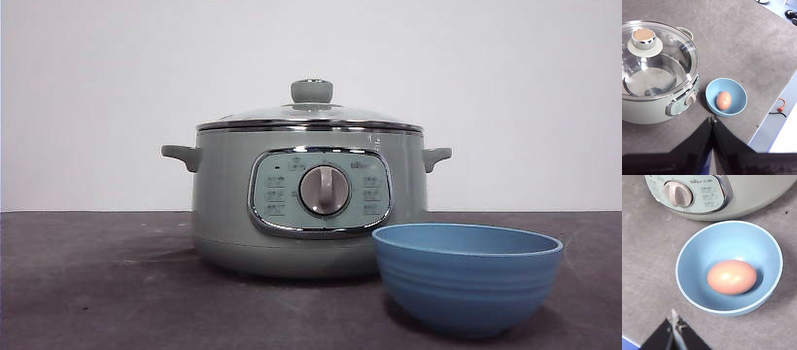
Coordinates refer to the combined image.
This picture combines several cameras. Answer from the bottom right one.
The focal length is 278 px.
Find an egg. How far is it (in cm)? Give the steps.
Location: (732, 276)
Opposite edges: (707, 277), (757, 277)
Span in pixels = 757 - 707 = 50 px
Real span ~ 5.9 cm
Distance = focal length * real span / span in pixels = 278 * 5.9 / 50 = 32.8 cm
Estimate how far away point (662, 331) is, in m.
0.112
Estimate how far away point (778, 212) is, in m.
0.393
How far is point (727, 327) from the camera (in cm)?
33.9
